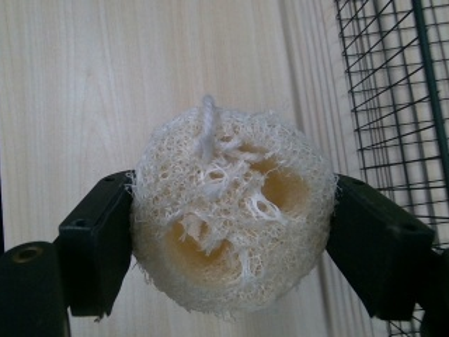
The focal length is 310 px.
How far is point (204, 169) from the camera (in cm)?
7.2
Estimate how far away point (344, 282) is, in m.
0.196
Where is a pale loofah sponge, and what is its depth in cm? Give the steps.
Pixel: (235, 180)
Endpoints: (212, 312), (247, 114)
Apparent span = √((247 - 212)² + (312 - 114)²) = 201 px
Real span ≈ 4.9 cm
Distance = focal length × real span / apparent span = 310 × 4.9 / 201 = 7.6 cm
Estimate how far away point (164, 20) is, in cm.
21.5
